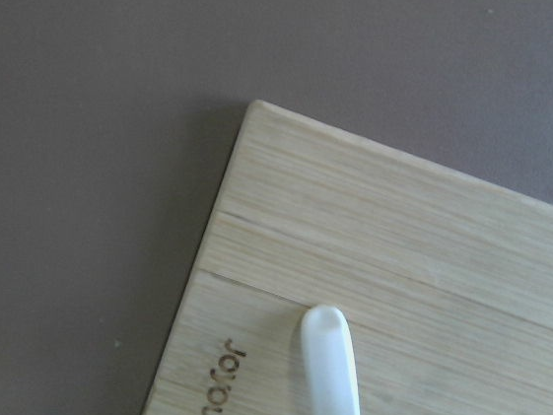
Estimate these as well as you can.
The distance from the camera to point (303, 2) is 165 mm.
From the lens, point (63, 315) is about 186 mm away.
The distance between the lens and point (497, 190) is 158 mm.
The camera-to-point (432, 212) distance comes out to 159 mm.
